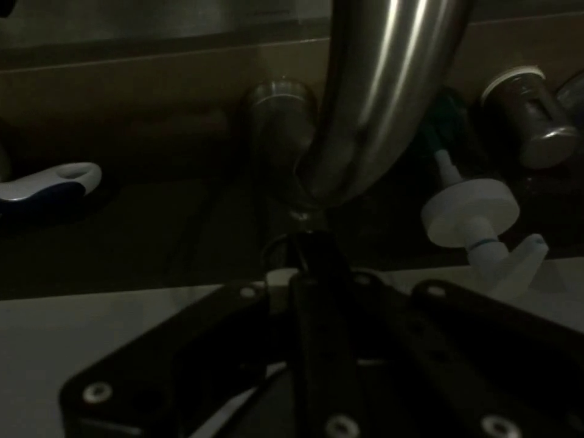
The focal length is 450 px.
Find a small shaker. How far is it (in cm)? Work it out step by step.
Location: (521, 105)
Endpoints: (502, 73), (557, 164)
Size in the image = √((557 − 502)² + (164 − 73)²) = 106 px
Real size ≈ 7.9 cm
Distance from the camera = focal length × real size ÷ size in the image = 450 × 7.9 ÷ 106 = 33.5 cm
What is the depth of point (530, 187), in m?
0.38
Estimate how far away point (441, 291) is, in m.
0.12
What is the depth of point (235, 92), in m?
0.34
